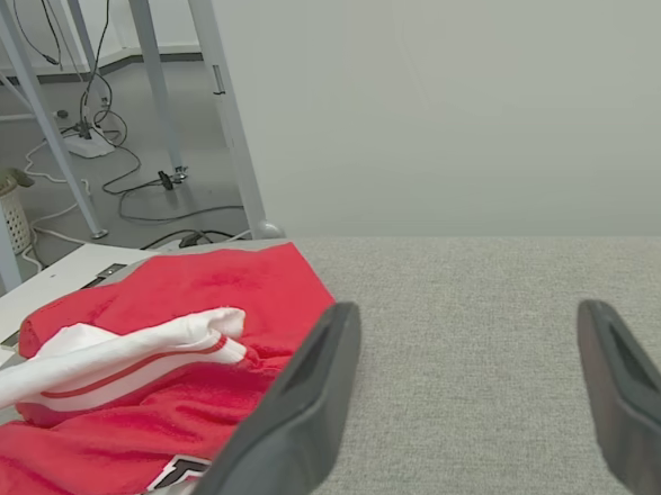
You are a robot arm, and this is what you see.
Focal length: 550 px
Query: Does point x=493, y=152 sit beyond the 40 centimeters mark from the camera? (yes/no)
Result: yes
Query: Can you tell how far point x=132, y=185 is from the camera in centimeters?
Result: Close to 170.9 centimeters.
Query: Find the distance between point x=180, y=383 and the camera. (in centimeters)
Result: Somewhere near 28.8 centimeters.
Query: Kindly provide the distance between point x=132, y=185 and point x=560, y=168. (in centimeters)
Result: That's roughly 136.4 centimeters.
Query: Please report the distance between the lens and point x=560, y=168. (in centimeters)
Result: Somewhere near 62.0 centimeters.
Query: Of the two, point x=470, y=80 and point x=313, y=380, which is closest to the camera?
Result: Should be point x=313, y=380.
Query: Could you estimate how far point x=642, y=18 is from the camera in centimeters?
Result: The camera is 51.3 centimeters from point x=642, y=18.
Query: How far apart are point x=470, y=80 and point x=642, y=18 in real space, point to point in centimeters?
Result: Best guess: 18.6 centimeters.
